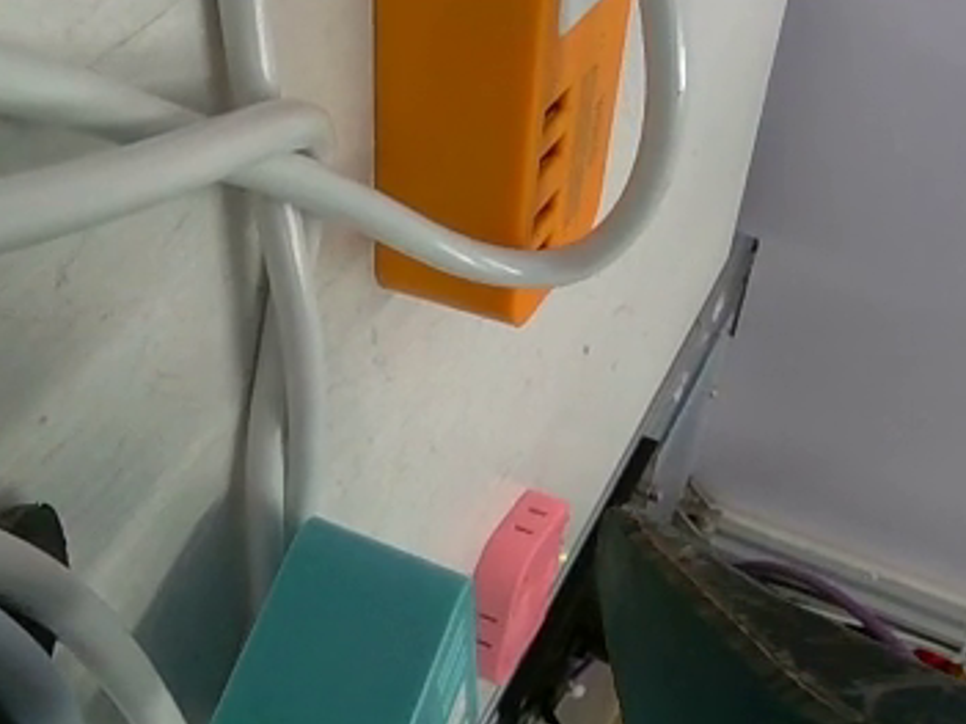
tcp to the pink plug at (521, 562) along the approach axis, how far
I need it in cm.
11.6 cm in the pointing direction.
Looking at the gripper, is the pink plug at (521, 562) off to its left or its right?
Going by the photo, right.
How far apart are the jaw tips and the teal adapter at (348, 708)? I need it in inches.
About 1.7 in straight-line.
